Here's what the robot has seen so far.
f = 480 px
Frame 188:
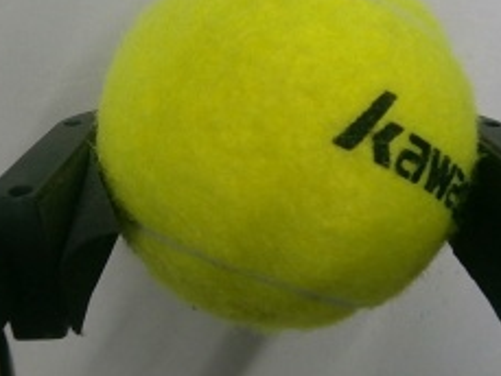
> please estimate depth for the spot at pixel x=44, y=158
8 cm.
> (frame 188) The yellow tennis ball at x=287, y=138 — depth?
Depth: 7 cm.
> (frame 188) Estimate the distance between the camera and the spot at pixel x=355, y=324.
It's roughly 14 cm from the lens.
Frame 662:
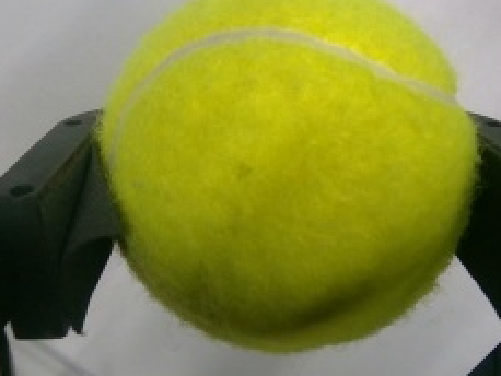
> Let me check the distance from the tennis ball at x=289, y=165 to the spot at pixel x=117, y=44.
Straight line: 13 cm.
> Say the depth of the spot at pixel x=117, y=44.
17 cm or so.
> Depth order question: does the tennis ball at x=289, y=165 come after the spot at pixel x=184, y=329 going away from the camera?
nope
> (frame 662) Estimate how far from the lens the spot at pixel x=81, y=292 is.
It's about 9 cm away.
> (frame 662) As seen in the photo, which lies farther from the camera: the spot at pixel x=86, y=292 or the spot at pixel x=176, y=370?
The spot at pixel x=176, y=370 is the more distant one.
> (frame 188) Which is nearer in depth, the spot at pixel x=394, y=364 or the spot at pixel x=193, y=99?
Should be the spot at pixel x=193, y=99.
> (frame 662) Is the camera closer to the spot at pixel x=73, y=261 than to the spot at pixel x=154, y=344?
yep
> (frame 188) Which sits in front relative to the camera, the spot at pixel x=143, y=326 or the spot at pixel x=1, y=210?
The spot at pixel x=1, y=210 is nearer the lens.
